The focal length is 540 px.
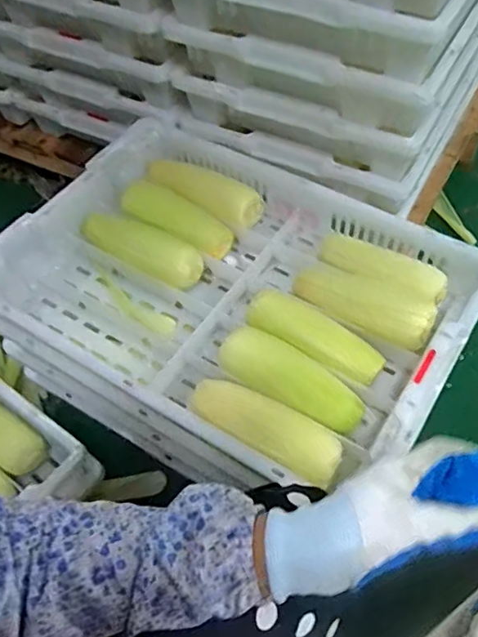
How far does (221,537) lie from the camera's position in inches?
13.01

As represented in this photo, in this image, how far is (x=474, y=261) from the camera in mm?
686

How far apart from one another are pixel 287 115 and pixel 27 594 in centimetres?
70.7

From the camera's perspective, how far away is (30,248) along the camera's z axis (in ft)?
2.57

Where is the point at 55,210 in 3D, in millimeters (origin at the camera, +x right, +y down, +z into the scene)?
(-262, -154, 810)

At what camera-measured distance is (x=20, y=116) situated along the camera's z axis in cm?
114.6

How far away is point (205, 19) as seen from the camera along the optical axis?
0.76 meters

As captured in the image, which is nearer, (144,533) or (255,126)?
(144,533)

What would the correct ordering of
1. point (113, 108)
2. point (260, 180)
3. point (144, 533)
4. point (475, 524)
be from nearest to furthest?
point (475, 524), point (144, 533), point (260, 180), point (113, 108)

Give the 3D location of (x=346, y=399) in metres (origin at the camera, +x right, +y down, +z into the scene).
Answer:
(0.124, 0.093, 0.608)

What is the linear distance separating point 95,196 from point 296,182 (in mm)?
304

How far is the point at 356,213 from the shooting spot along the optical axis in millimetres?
803

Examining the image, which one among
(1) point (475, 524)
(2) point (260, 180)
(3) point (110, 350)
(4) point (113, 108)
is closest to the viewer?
(1) point (475, 524)

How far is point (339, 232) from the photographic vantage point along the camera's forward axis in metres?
0.80

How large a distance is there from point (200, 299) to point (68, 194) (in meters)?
0.25

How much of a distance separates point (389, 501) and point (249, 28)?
2.200 feet

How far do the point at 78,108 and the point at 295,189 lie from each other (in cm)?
45.6

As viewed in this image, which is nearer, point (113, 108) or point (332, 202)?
point (332, 202)

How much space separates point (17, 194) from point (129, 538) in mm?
1164

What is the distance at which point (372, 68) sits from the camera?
2.190 feet

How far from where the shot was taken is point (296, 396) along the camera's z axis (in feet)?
2.00

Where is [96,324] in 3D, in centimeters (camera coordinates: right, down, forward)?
(-19.5, 1.0, 76.7)

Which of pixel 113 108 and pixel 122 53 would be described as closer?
pixel 122 53
